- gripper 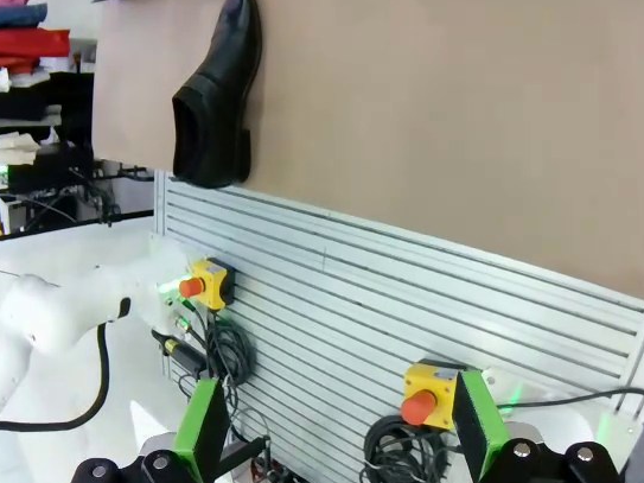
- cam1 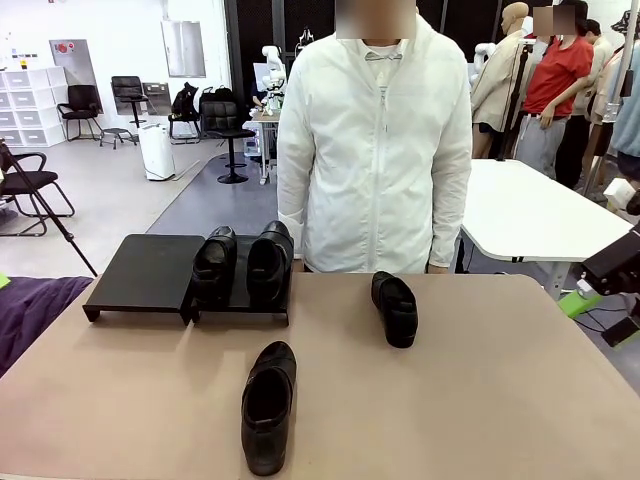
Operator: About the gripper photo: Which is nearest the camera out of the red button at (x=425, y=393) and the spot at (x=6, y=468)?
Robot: the red button at (x=425, y=393)
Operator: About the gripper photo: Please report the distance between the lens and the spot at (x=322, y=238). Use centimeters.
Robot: 69.3cm
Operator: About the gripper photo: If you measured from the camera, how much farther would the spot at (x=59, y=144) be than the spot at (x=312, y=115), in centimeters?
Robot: 231.5cm
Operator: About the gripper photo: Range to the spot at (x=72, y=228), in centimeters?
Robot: 105.6cm
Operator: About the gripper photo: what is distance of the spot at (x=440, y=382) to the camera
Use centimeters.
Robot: 53.1cm
